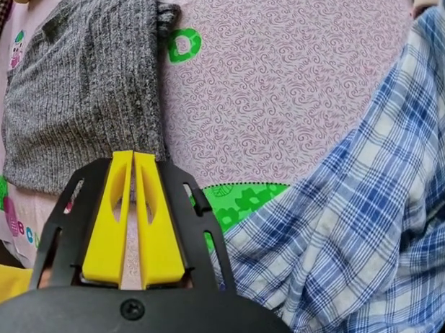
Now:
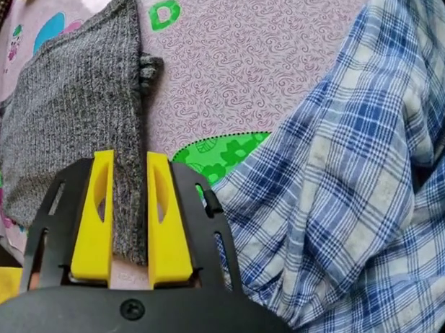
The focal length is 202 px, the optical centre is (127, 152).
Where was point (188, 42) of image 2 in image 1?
[209, 81]
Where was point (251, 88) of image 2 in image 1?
[270, 139]
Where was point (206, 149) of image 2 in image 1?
[222, 194]
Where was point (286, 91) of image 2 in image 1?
[304, 147]
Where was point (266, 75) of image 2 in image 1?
[287, 128]
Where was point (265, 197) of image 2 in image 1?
[274, 245]
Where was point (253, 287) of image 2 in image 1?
hidden
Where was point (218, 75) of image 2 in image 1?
[238, 122]
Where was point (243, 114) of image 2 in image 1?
[260, 165]
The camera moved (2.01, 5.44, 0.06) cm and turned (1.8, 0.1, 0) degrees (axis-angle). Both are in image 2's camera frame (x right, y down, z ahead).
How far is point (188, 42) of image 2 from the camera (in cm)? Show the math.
Same point in image 1: (209, 81)
Lens distortion: too large to triangulate
Estimated depth ≈ 20.6 cm
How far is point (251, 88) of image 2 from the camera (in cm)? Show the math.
Same point in image 1: (270, 139)
Lens distortion: too large to triangulate
Estimated depth ≈ 16.7 cm
